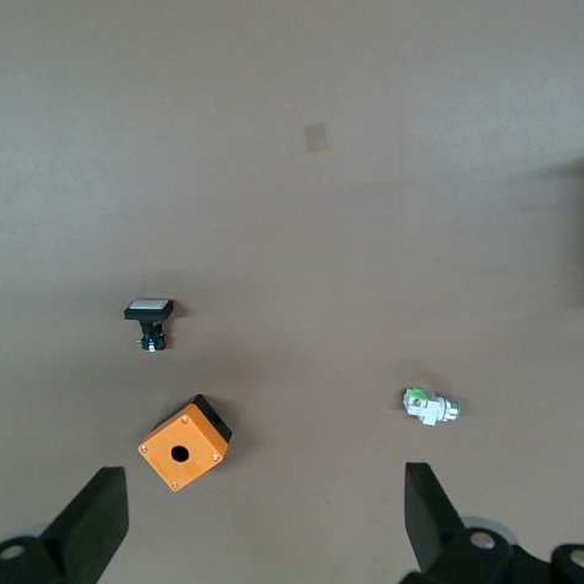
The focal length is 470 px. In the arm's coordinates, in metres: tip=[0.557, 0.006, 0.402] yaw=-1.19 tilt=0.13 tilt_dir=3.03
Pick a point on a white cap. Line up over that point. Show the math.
White cap: pixel (151, 323)
Spot straight below the gripper: (311, 278)
Error right in the image ≈ -0.190 m
Error up in the image ≈ -0.046 m
Image right, in the arm's axes = (cos(yaw), sin(yaw)) = (cos(-1.19), sin(-1.19)) = (0.372, -0.928)
Image up, in the arm's axes = (-sin(yaw), cos(yaw)) = (0.928, 0.372)
Move = error right * image right + error up * image up = -0.190 * (0.372, -0.928) + (-0.046) * (0.928, 0.372) = (-0.113, 0.159) m
Goal = tip + move = (0.557, 0.006) + (-0.113, 0.159) = (0.444, 0.165) m
Distance to move = sqrt((-0.113)^2 + 0.159^2) = 0.195 m
Lined up before moving (within 0.02 m)? 0.195 >= 0.02, so no
